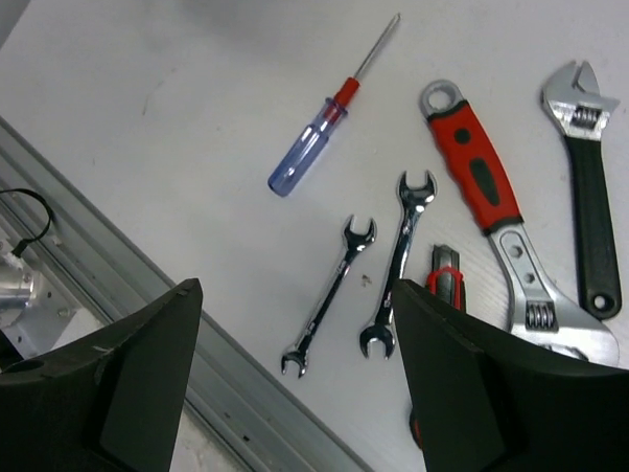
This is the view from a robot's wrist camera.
Distance from the fingertips to the red-handled adjustable wrench at x=544, y=317: 22.5 cm.
Right now, the screwdriver at x=310, y=142 is 23.0 cm from the gripper tips.
